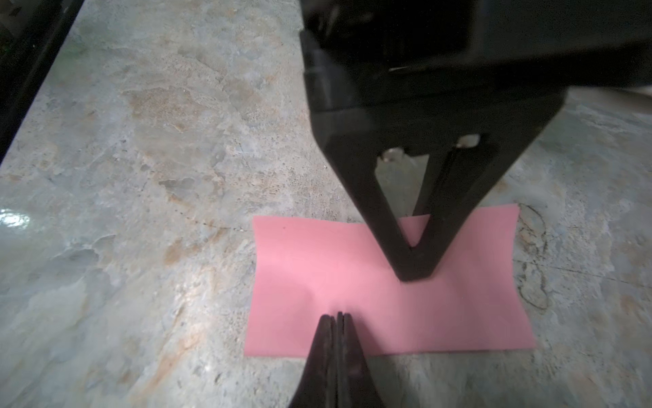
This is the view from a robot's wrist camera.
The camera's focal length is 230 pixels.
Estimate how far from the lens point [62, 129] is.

158 millimetres

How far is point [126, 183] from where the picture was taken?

137 millimetres

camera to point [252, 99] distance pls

179 millimetres

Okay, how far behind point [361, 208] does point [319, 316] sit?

23 millimetres

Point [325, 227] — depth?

119 millimetres

